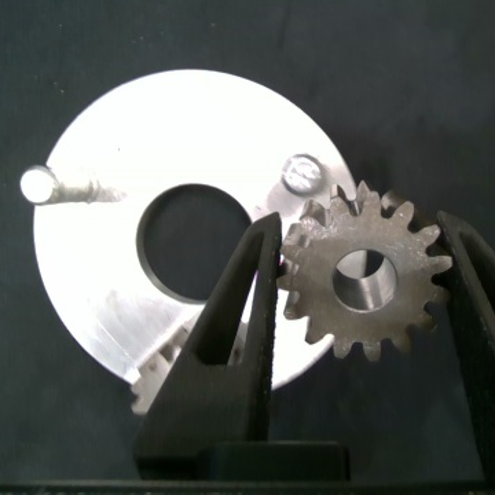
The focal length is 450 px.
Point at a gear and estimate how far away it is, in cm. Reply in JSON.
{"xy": [362, 307], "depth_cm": 10.7}
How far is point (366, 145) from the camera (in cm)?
18.2
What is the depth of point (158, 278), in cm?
19.4
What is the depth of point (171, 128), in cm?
17.9
